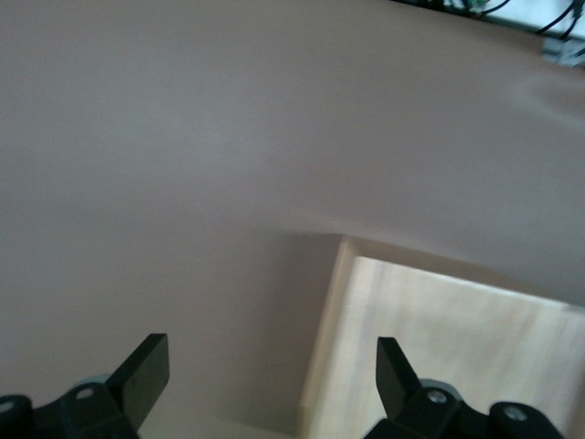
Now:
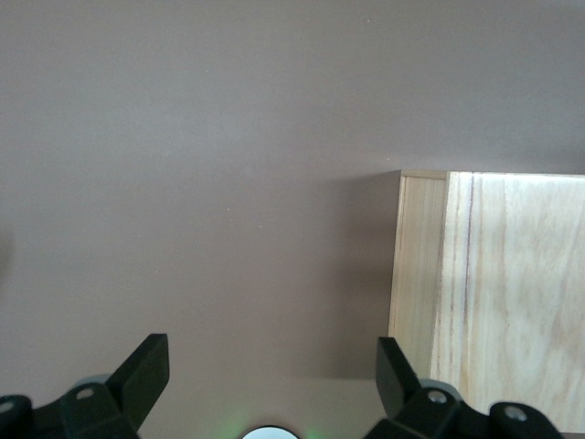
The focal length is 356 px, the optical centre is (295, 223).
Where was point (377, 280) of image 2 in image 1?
[303, 335]
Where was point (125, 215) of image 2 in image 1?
[76, 226]
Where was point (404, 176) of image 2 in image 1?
[343, 241]
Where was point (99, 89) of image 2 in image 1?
[74, 105]
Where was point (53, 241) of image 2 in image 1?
[3, 237]
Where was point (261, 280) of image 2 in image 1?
[192, 313]
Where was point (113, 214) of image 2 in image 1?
[65, 223]
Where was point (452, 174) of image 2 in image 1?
[357, 258]
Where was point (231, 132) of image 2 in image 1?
[189, 167]
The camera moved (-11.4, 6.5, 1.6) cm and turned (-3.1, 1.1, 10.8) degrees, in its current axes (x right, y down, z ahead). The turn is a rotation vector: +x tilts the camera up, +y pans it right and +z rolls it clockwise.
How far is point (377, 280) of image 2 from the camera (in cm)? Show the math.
Match in image 1: (303, 335)
Lens distortion: small
With the camera's turn undone = (303, 335) rotated by (3.1, -1.1, -10.8) degrees = (315, 311)
Parallax in x = 315 − 377 = -62 px
Pixels from centre = 315 − 295 = 20 px
Depth = (focal length × move right − pixels from centre × move ahead) / parallax = (356 × (-11.4) − 20 × 1.6) / (-62) = (-4058.4 − 32) / (-62) = -4090.4 / (-62) = 66.0 cm
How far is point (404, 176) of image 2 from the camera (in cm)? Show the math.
Match in image 1: (343, 241)
Lens distortion: small
With the camera's turn undone = (343, 241) rotated by (3.1, -1.1, -10.8) degrees = (337, 213)
Parallax in x = 337 − 404 = -67 px
Pixels from centre = 337 − 295 = 42 px
Depth = (focal length × move right − pixels from centre × move ahead) / parallax = (356 × (-11.4) − 42 × 1.6) / (-67) = (-4058.4 − 67.2) / (-67) = -4125.6 / (-67) = 61.6 cm
